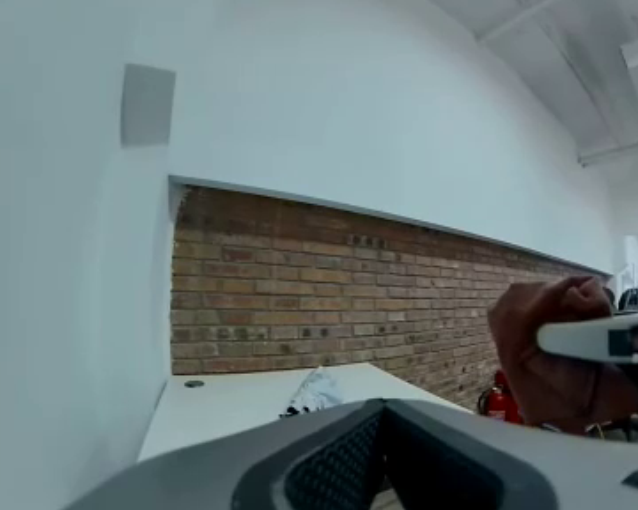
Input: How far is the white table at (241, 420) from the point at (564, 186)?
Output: 331.2cm.
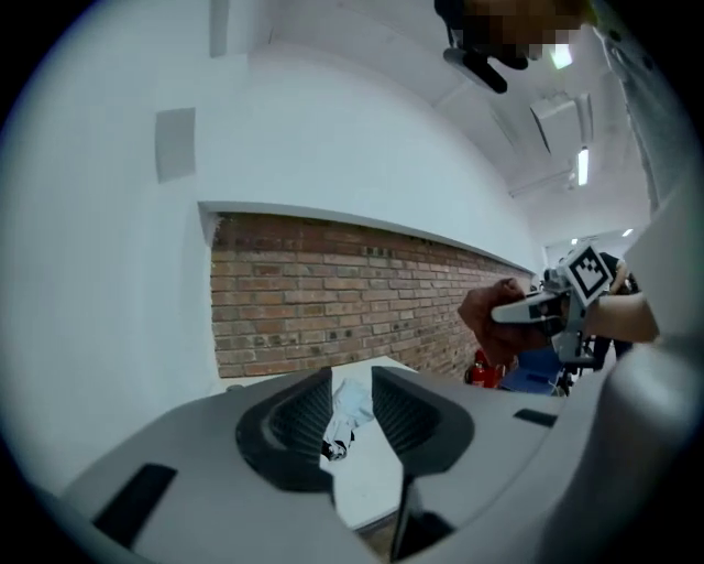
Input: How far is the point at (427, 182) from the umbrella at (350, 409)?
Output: 127.8cm.
